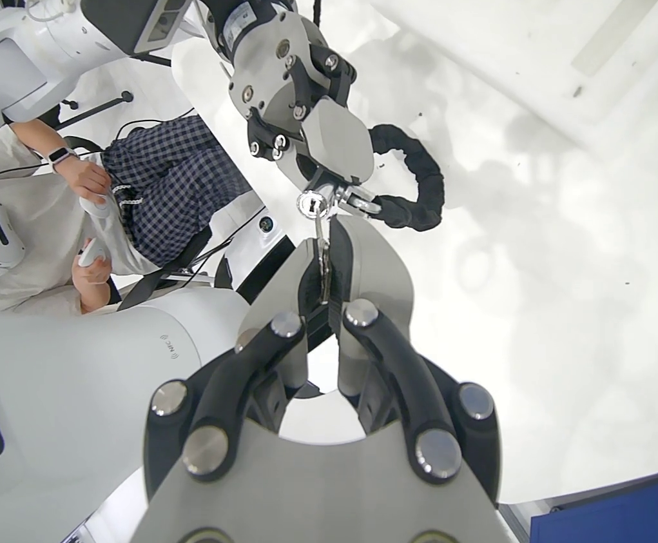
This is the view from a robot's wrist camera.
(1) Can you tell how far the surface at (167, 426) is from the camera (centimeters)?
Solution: 6.9
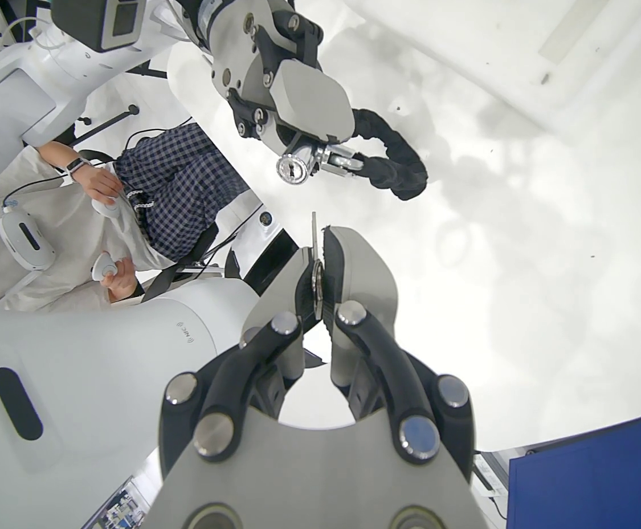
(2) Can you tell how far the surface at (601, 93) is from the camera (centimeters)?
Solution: 24.4
